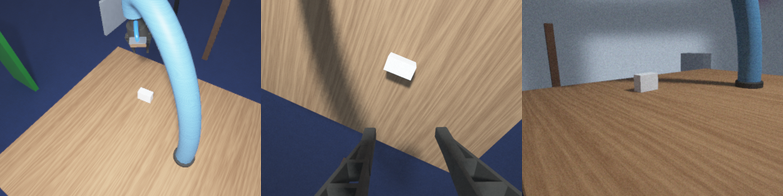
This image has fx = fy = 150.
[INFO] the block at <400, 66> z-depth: 372 millimeters.
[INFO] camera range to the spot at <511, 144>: 1461 millimeters.
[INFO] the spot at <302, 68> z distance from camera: 466 millimeters.
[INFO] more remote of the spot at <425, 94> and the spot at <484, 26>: The spot at <425, 94>.
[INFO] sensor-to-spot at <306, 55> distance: 447 millimeters.
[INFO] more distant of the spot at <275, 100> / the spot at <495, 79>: The spot at <275, 100>.
